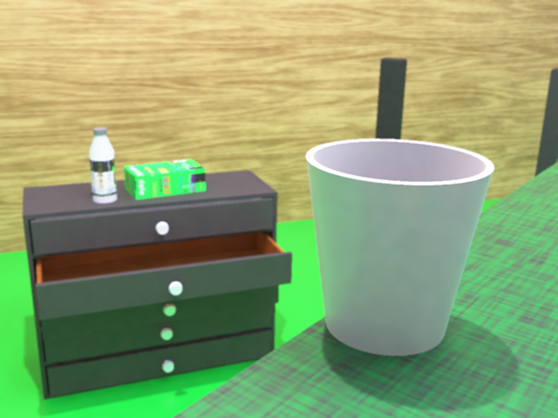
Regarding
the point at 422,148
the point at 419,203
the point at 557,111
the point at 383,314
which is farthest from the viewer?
the point at 557,111

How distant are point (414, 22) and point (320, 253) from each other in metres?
2.549

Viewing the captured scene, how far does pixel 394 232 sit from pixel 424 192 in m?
0.021

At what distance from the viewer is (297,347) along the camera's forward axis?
0.974ft

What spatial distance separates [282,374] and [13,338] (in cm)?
168.8

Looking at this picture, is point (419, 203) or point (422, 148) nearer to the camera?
point (419, 203)

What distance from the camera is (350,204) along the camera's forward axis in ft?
0.869

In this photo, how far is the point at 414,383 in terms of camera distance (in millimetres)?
270

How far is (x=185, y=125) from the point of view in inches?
95.88

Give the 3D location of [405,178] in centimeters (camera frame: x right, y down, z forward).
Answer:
(6.7, -1.6, 33.1)

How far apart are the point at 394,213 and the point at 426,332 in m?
0.066

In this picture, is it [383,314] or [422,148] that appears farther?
[422,148]

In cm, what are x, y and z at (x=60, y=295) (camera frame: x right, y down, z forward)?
(-44.7, 17.7, 128.3)

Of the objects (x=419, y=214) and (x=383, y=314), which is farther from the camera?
(x=383, y=314)

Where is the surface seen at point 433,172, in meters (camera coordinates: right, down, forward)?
(0.080, -0.019, 0.323)

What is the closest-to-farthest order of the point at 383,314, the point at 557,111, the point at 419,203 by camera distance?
the point at 419,203 → the point at 383,314 → the point at 557,111

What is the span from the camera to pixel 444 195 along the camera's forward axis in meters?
0.256

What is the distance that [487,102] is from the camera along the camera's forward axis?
2.909m

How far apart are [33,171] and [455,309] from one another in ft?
7.203

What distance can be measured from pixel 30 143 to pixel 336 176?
7.222 ft

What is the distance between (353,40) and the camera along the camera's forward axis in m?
2.576

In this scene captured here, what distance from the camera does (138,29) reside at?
7.432 ft

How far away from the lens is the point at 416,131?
110.94 inches
